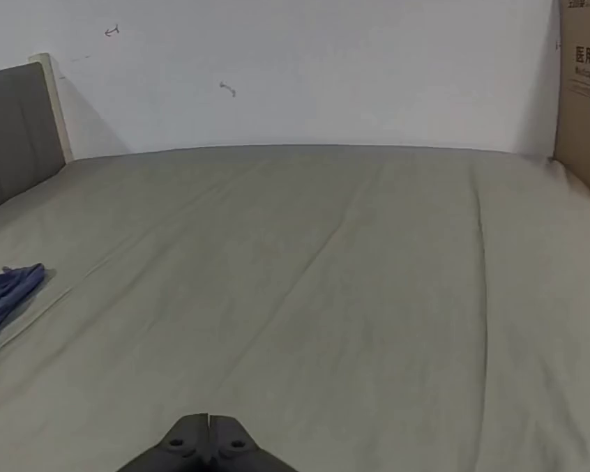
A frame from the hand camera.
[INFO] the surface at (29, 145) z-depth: 97.0 cm
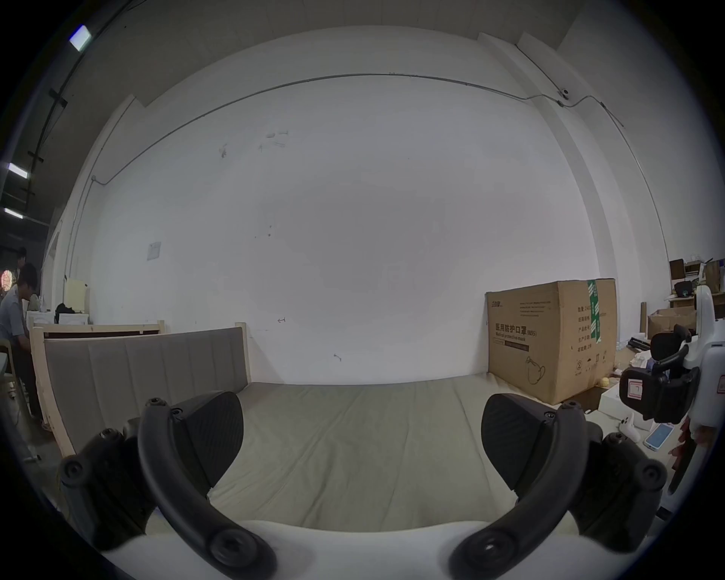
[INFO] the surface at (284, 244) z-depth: 127.1 cm
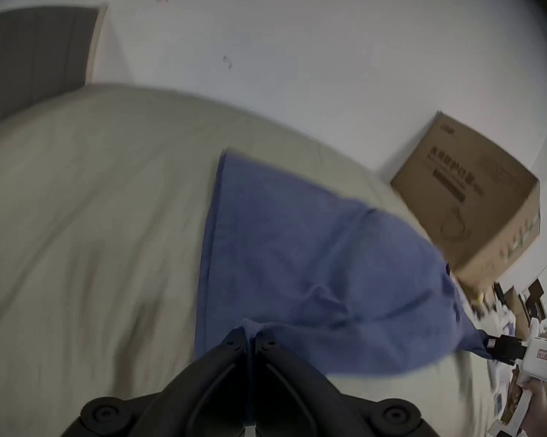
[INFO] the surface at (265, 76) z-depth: 66.8 cm
